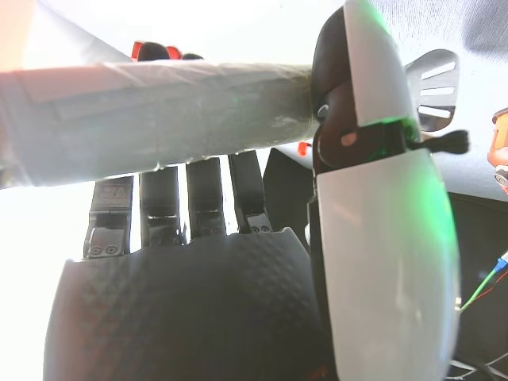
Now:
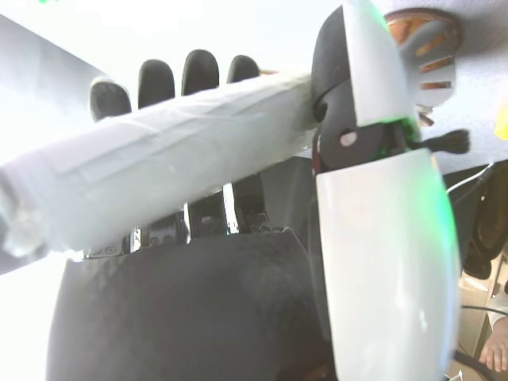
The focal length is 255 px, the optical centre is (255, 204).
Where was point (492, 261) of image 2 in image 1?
out of view
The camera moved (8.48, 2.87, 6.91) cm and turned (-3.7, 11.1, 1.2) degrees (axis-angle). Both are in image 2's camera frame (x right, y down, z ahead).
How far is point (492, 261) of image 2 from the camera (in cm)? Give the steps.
Same point in image 1: out of view, so can't triangulate
Depth by eye: about 91.6 cm
